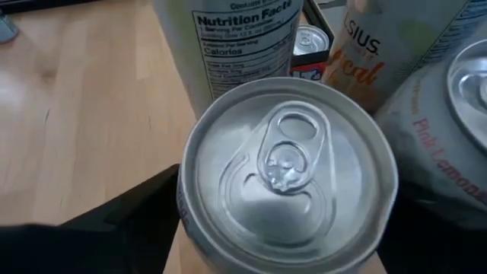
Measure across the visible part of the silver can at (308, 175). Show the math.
Real span: about 6.3 cm
Edges: (180, 174), (396, 176)
Apparent span = sqrt((396 - 180)^2 + (176 - 174)^2) = 216 px
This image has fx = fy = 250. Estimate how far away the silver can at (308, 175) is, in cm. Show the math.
Distance from the camera = focal length * real span / apparent span = 250 * 6.3 / 216 = 7.3 cm
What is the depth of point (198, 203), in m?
0.070
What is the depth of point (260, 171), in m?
0.071
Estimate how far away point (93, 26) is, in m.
0.499
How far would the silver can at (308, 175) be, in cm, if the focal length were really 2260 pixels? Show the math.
Distance from the camera = focal length * real span / apparent span = 2260 * 6.3 / 216 = 65.9 cm
